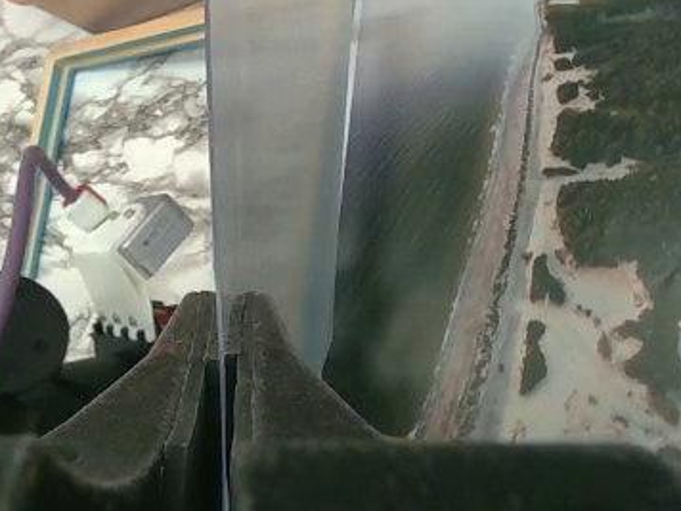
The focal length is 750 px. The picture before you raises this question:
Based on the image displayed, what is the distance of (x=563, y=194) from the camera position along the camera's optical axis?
505 mm

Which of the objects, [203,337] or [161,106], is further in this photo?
[161,106]

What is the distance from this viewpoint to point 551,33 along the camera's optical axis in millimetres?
528

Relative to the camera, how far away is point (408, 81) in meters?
0.560

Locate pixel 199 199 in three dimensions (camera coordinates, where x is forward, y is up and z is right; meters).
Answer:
(0.613, 0.046, -0.117)

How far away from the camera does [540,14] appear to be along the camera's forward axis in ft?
1.754

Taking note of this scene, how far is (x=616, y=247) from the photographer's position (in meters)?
0.488

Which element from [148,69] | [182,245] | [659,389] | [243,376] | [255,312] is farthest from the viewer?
[148,69]

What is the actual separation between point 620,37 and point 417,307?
225 mm

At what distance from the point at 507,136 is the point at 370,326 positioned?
0.162m

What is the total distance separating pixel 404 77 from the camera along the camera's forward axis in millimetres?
562

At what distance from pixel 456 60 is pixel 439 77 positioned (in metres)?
0.017

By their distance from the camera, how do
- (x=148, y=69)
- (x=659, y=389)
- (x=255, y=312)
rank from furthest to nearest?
(x=148, y=69)
(x=659, y=389)
(x=255, y=312)

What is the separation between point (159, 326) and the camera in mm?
381

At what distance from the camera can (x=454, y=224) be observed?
52.8 centimetres

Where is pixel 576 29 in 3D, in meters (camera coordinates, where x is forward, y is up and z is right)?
(0.523, 0.155, 0.161)

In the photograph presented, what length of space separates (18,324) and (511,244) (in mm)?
329

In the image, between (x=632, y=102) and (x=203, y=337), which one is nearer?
(x=203, y=337)

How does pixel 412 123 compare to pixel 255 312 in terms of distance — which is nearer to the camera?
pixel 255 312

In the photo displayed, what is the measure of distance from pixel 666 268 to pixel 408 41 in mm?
241

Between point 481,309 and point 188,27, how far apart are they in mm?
353

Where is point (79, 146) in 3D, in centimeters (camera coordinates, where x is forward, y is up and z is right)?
(67.4, 10.1, -24.3)

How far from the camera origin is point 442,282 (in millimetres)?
523
